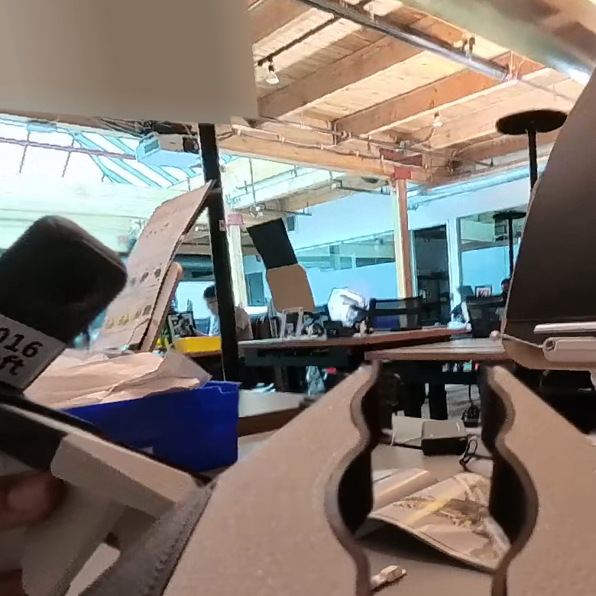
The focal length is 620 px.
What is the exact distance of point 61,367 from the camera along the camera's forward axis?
2.464 ft

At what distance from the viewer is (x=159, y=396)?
0.73 m

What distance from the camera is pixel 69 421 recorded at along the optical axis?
0.30 m

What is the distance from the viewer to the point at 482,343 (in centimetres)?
263.6

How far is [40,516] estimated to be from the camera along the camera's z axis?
0.23 metres

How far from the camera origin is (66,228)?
31.1 centimetres
